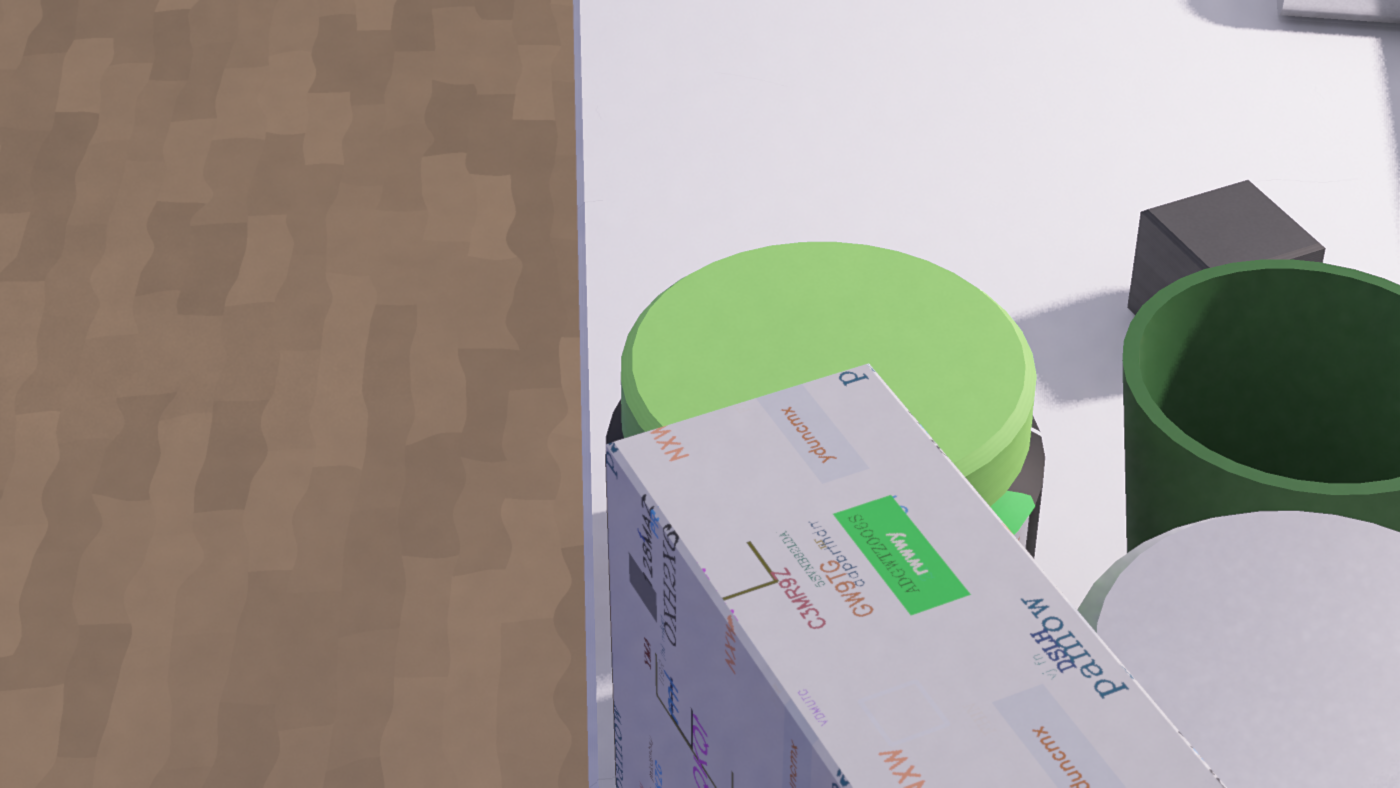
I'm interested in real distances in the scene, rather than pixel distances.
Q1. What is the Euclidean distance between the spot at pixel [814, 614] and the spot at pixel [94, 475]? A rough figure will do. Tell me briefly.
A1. Just about 56 inches.

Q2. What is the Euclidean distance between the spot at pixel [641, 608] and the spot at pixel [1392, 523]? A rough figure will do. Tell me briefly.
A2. Just about 7 inches.

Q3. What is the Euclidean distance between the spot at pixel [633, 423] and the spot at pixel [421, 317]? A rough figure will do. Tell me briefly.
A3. Just about 55 inches.

